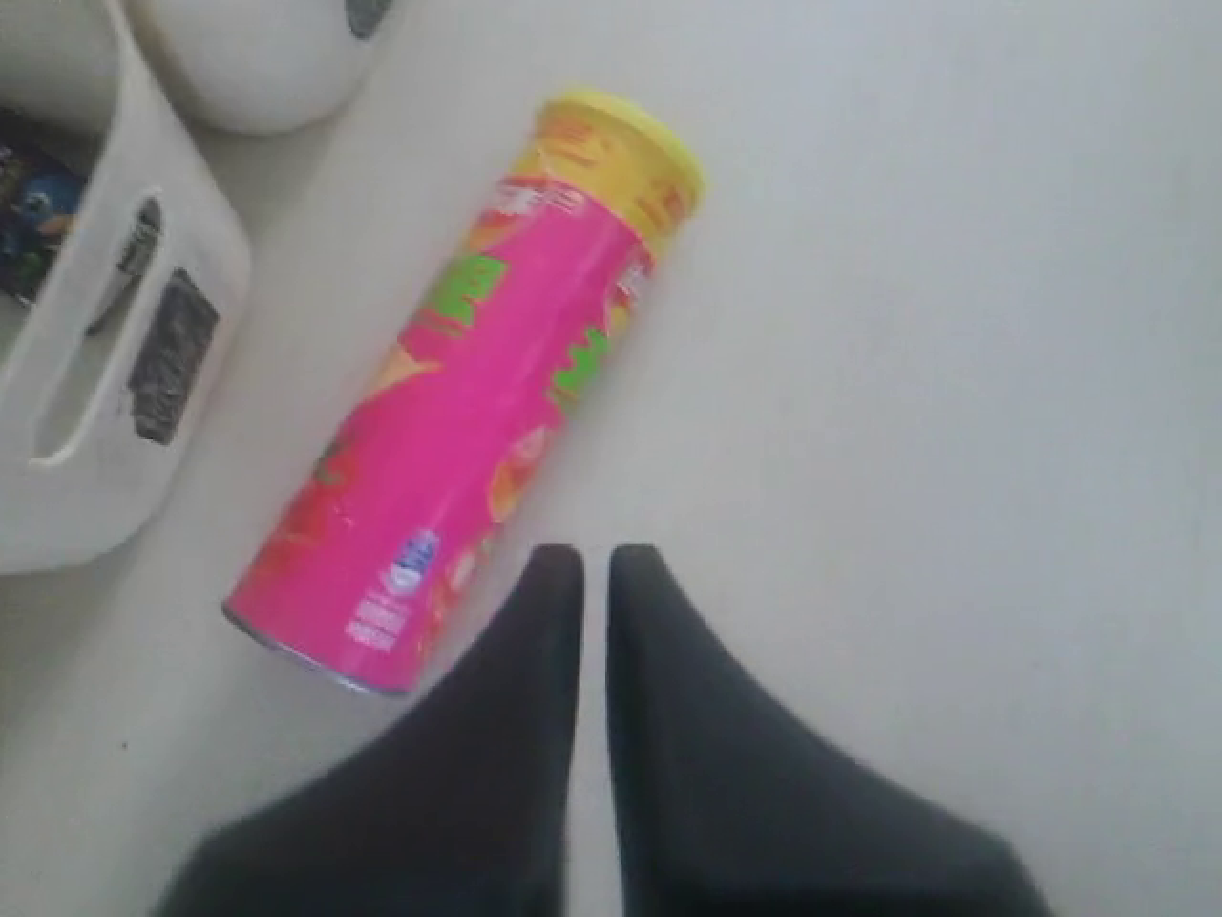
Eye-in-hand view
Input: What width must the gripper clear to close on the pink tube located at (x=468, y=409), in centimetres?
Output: 5.7 cm.
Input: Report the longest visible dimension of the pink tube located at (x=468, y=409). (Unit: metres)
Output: 0.193 m.
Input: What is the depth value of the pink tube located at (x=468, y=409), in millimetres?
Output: 283 mm.
